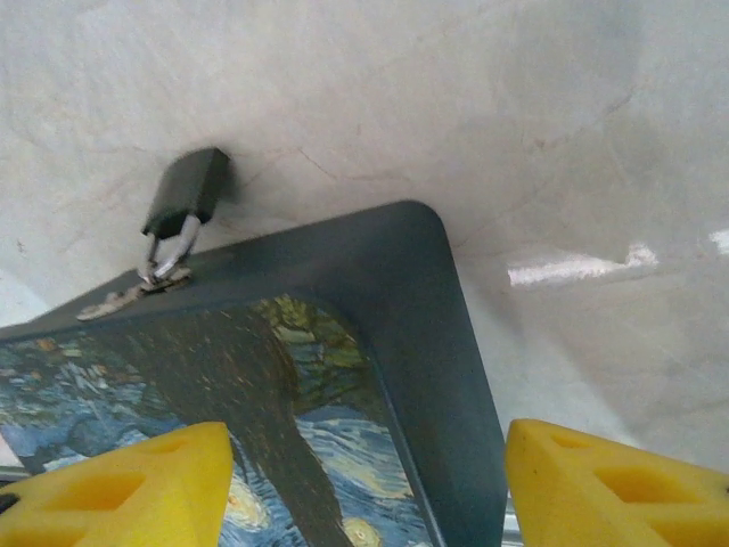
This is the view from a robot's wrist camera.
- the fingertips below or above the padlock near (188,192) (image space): below
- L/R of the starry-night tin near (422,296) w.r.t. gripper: right
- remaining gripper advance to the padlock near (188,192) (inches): 3
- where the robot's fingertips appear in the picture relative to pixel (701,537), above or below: above
